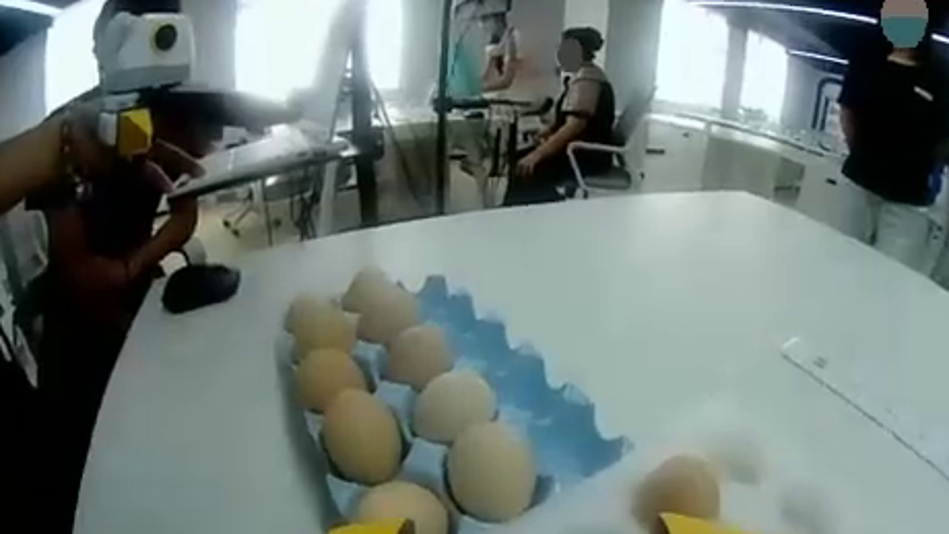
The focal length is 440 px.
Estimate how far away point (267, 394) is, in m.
0.265
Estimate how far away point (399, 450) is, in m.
0.192
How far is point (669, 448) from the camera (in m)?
0.213
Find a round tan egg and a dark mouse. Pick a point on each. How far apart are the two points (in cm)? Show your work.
Round tan egg: pixel (492, 462), depth ≈ 18.0 cm
Dark mouse: pixel (192, 287), depth ≈ 35.6 cm
Offset across the image ≈ 35.4 cm
Depth offset = 35.6 − 18.0 = 17.6 cm
Total distance = √(offset across the image² + depth offset²) = √(35.4² + 17.6²) = 39.5 cm
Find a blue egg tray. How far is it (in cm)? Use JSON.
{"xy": [551, 415], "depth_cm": 24.0}
